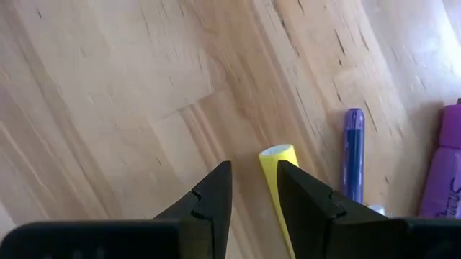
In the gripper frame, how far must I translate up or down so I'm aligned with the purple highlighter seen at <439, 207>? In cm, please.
3.0 centimetres down
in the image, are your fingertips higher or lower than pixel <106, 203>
higher
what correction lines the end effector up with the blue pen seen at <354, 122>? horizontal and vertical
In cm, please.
5.6 centimetres right / 1.4 centimetres up
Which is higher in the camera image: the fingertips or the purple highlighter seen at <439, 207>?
the fingertips
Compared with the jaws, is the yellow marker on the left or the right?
right
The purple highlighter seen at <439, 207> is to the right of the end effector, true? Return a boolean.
true
